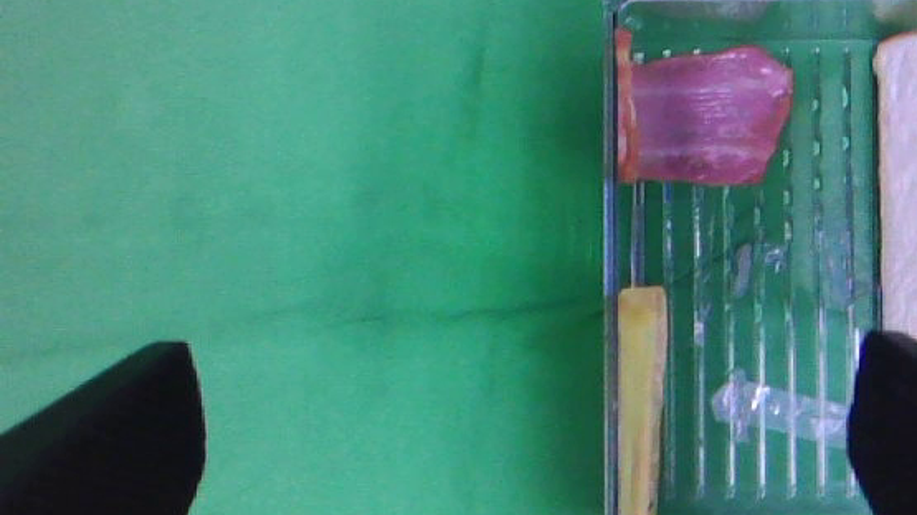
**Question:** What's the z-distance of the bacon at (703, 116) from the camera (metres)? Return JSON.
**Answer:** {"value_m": 0.30}

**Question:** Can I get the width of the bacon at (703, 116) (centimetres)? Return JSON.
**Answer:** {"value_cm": 5}

